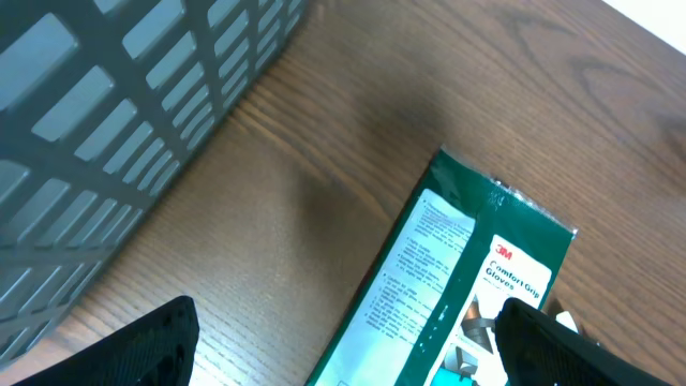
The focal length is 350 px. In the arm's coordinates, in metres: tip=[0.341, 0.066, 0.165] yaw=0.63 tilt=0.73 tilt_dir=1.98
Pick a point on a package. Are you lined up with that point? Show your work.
Package: pixel (473, 252)
Where the gripper would land if lowered vertically: (298, 294)
Error right in the image ≈ 0.137 m
Error up in the image ≈ 0.034 m
Image right, in the arm's axes = (cos(yaw), sin(yaw)) = (cos(0.63), sin(0.63)) = (0.808, 0.589)
Image up, in the arm's axes = (-sin(yaw), cos(yaw)) = (-0.589, 0.808)
Move = error right * image right + error up * image up = 0.137 * (0.808, 0.589) + 0.034 * (-0.589, 0.808) = (0.091, 0.108) m
New position = tip + move = (0.341, 0.066) + (0.091, 0.108) = (0.432, 0.174) m
Length of the move = sqrt(0.091^2 + 0.108^2) = 0.141 m
Lined up (within 0.02 m)? 0.141 >= 0.02, so no
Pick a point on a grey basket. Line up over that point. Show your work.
Grey basket: pixel (127, 71)
Where the gripper would land if lowered vertically: (298, 294)
Error right in the image ≈ -0.071 m
Error up in the image ≈ 0.077 m
Image right, in the arm's axes = (cos(yaw), sin(yaw)) = (cos(0.63), sin(0.63)) = (0.808, 0.589)
Image up, in the arm's axes = (-sin(yaw), cos(yaw)) = (-0.589, 0.808)
Move = error right * image right + error up * image up = -0.071 * (0.808, 0.589) + 0.077 * (-0.589, 0.808) = (-0.103, 0.020) m
New position = tip + move = (0.341, 0.066) + (-0.103, 0.020) = (0.238, 0.086) m
Length of the move = sqrt((-0.103)^2 + 0.020^2) = 0.105 m
Lined up to begin with (within 0.02 m)? 0.105 >= 0.02, so no
